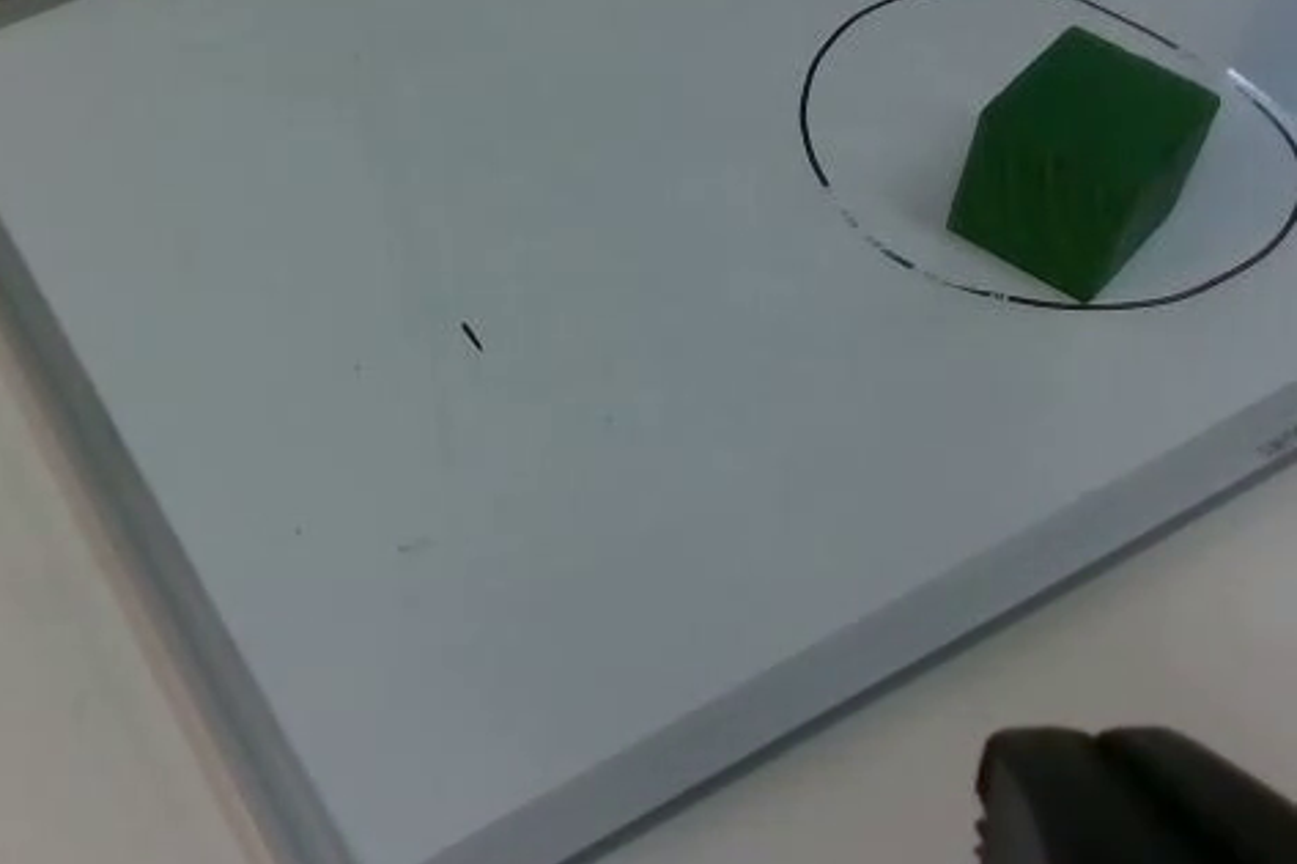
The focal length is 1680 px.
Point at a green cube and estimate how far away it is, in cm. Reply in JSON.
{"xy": [1076, 163], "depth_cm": 47.0}
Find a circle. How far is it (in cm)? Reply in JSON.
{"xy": [807, 119], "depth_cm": 55.6}
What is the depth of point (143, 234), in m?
0.540
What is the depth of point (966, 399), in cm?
47.9
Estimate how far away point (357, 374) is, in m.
0.497
